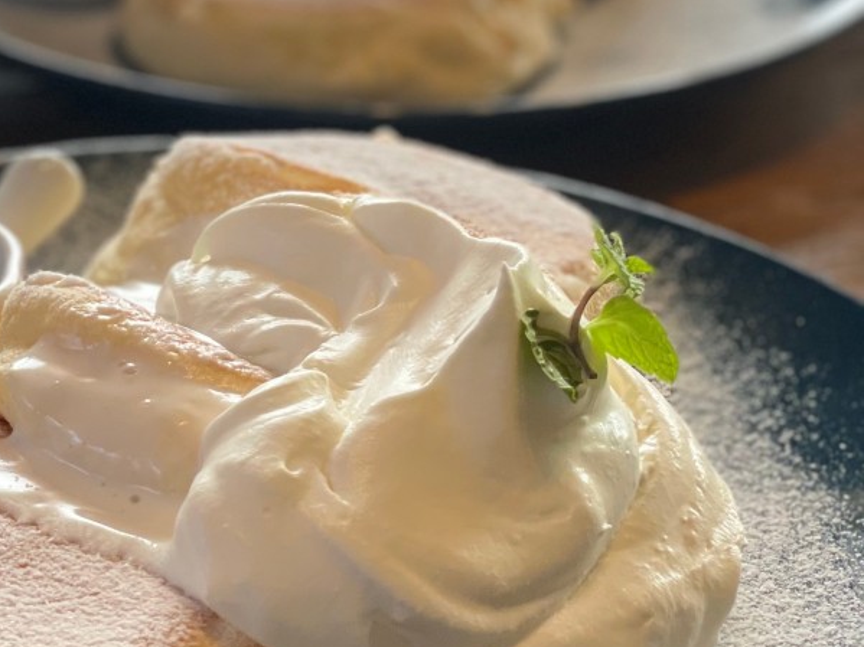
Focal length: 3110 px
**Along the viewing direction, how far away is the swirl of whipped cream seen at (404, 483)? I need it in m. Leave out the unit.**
0.511

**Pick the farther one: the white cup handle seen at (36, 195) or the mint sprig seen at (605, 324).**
white cup handle

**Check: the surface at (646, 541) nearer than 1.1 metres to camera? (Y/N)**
Y

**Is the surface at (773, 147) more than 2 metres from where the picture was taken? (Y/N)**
N

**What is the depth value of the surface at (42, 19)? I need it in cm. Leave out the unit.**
87.9

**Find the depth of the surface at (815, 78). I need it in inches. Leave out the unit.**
33.6

